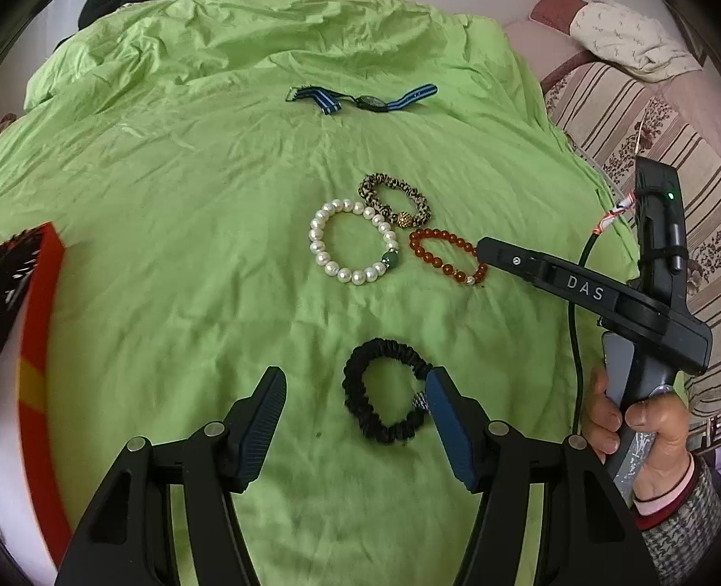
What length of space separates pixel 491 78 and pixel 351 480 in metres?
0.570

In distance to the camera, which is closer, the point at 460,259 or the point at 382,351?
the point at 382,351

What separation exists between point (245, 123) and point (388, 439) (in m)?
0.307

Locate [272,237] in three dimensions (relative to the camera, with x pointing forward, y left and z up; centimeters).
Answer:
(17.6, 5.7, 3.6)

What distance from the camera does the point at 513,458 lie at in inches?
2.22

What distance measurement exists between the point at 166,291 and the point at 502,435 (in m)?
0.177

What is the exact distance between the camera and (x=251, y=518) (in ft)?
0.302

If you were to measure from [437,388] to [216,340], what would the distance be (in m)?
0.112

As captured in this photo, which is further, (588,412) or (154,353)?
(588,412)

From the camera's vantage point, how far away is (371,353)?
0.152 m

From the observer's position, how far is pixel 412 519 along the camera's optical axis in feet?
0.348

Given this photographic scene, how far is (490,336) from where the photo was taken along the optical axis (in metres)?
0.179

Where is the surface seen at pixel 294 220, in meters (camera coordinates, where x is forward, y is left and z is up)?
(0.188, 0.046, 0.050)

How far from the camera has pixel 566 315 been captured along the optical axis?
0.208 metres

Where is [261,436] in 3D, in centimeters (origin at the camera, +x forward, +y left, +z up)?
(7.7, 3.1, -4.4)

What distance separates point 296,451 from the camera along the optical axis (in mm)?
117

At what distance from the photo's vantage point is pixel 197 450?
0.059 m

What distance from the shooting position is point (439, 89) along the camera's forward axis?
0.372m

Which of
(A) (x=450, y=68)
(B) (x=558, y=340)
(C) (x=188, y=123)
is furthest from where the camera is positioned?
(A) (x=450, y=68)

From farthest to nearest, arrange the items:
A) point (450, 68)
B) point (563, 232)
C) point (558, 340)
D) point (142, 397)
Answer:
point (450, 68)
point (563, 232)
point (558, 340)
point (142, 397)

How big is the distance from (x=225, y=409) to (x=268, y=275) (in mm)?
81

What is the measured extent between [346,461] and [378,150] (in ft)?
0.898
